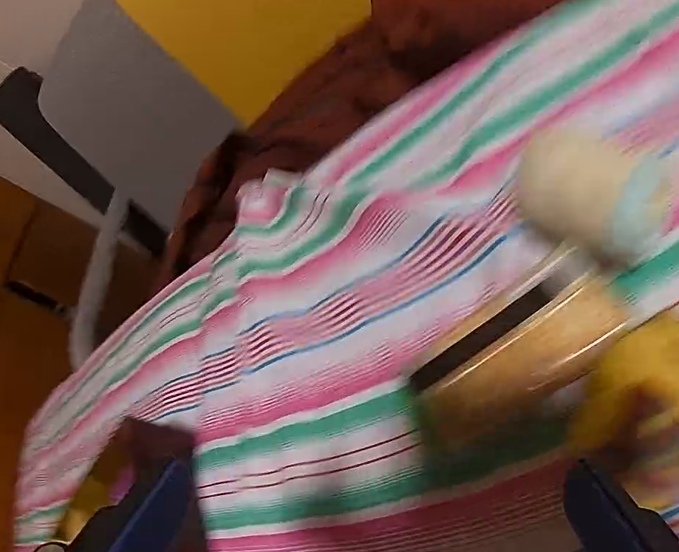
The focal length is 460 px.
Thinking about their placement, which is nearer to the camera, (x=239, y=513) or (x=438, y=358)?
(x=438, y=358)

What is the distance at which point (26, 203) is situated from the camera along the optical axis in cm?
128.8

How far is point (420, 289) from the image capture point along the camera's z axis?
0.812 ft

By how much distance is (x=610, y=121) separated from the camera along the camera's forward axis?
0.683 ft

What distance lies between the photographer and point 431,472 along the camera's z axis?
194 millimetres

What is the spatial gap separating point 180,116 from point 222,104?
0.099 metres

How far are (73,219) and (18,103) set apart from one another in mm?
574

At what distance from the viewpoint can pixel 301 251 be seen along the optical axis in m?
0.328

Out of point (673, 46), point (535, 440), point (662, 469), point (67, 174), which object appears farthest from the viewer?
point (67, 174)

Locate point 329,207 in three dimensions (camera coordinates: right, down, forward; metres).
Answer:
(-0.008, -0.048, 0.318)

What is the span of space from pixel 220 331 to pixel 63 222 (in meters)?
1.379

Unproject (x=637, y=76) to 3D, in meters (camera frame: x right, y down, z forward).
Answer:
(0.168, -0.122, 0.204)

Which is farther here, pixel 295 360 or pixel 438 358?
pixel 295 360

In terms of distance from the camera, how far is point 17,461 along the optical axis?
899 millimetres

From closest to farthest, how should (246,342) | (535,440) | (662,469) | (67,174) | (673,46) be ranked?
1. (662,469)
2. (535,440)
3. (673,46)
4. (246,342)
5. (67,174)

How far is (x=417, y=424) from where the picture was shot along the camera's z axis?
0.194m

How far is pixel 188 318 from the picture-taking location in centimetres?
42.3

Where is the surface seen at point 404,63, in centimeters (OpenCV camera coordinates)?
(7.0, -24.8, 48.2)

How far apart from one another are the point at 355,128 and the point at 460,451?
0.511m

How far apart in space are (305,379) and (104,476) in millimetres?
233

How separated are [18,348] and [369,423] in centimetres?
127.0

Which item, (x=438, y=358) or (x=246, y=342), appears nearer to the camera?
(x=438, y=358)

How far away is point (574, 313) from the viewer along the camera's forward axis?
0.548 feet
